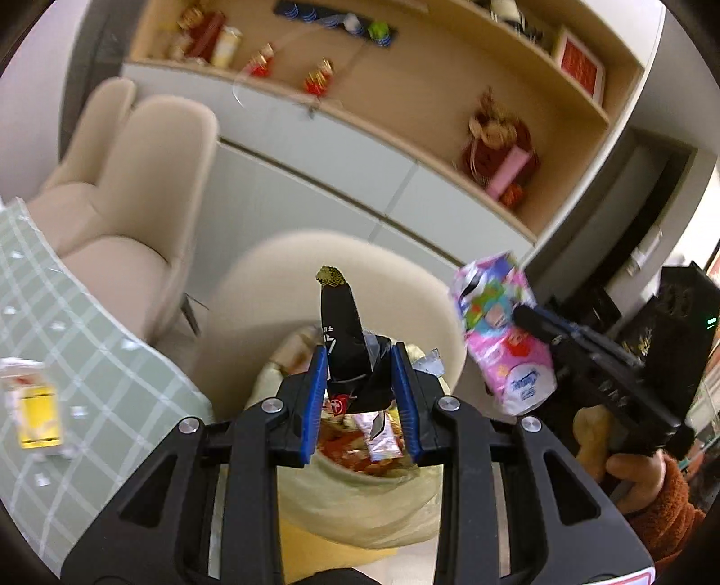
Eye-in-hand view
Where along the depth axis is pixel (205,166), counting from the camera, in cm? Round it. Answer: About 54 centimeters.
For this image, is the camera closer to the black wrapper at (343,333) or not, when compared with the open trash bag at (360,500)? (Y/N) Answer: Y
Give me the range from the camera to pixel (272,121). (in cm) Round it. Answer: Maybe 64 centimeters.
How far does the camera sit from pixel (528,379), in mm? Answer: Its depth is about 156 millimeters.
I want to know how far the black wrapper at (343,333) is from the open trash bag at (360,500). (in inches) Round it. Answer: My estimate is 7 inches.
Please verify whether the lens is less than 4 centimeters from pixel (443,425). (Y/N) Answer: N
